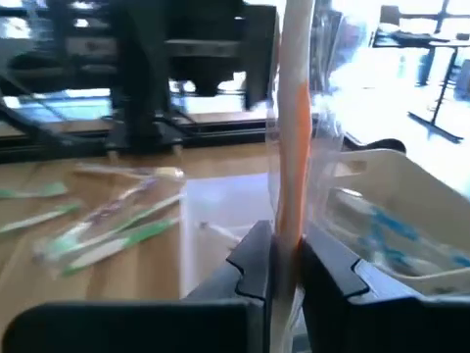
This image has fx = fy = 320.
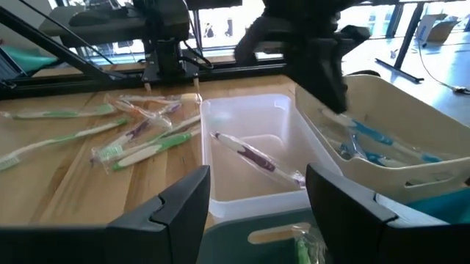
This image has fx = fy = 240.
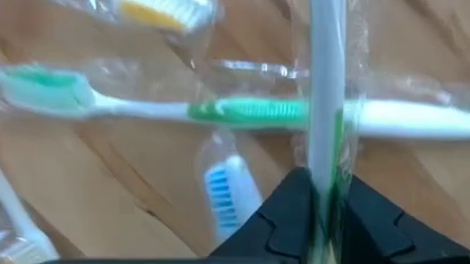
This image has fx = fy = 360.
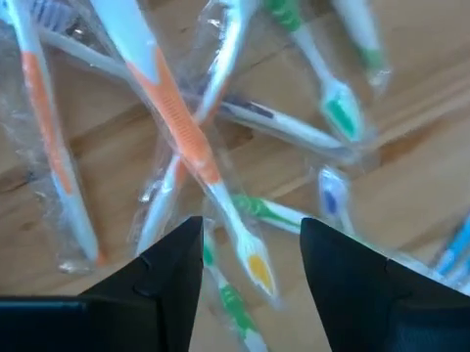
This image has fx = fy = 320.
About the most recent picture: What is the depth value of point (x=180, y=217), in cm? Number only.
18.1
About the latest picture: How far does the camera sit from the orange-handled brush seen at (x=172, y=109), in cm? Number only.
12.5
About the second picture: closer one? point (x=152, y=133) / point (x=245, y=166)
point (x=245, y=166)
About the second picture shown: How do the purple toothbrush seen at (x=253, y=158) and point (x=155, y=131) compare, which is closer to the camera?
purple toothbrush seen at (x=253, y=158)
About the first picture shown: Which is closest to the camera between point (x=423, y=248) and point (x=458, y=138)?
point (x=423, y=248)
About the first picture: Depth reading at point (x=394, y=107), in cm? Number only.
334.4
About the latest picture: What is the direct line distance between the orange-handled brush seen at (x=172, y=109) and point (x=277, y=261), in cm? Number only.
14.4
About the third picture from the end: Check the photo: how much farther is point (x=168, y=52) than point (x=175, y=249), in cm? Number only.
45.0
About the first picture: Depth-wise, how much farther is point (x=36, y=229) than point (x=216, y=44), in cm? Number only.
18.3
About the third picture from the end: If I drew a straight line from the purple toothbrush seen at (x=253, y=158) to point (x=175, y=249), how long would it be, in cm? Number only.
23.8
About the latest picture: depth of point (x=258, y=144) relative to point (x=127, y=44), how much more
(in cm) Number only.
6.3
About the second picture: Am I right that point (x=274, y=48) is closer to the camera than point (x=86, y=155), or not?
Yep
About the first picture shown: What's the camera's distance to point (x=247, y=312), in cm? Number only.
3.4
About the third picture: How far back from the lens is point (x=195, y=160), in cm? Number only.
14.2
